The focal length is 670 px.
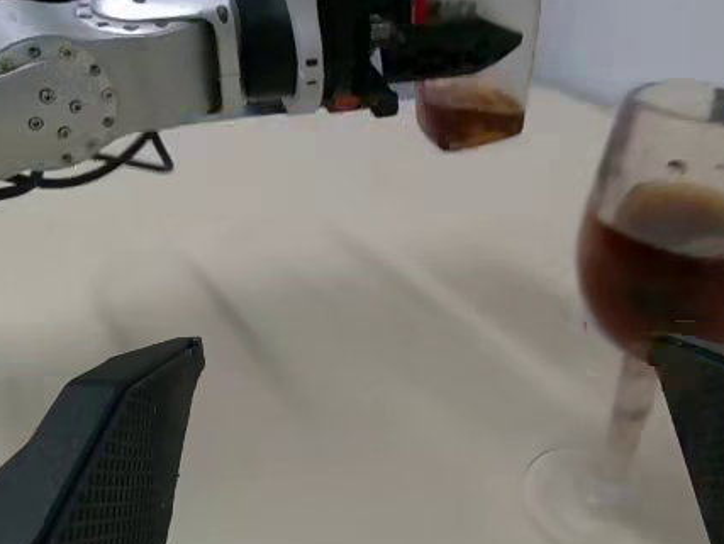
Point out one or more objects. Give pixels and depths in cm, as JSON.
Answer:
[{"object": "drink", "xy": [470, 111], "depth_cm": 34.7}]

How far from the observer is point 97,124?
27.0cm

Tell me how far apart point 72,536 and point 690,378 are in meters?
0.080

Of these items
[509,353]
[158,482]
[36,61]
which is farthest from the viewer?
[509,353]

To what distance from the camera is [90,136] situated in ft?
0.887

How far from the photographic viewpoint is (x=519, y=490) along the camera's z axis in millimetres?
277

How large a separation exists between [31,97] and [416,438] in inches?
8.28

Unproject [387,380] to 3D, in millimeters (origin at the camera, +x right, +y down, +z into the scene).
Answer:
(13, 55, 337)

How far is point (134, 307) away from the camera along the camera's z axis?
38.6 cm

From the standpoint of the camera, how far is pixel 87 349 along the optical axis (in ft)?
1.135

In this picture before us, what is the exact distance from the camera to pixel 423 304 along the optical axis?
401 millimetres

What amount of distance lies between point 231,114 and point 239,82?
0.049 feet

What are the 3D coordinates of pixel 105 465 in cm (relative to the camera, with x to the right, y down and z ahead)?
(-2.6, 2.0, 6.7)

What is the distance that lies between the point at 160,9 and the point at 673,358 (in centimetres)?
24.7

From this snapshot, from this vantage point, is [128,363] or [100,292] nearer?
[128,363]

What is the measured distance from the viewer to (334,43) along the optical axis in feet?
0.973

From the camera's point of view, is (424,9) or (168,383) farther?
(424,9)

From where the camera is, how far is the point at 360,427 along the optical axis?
30.7 centimetres
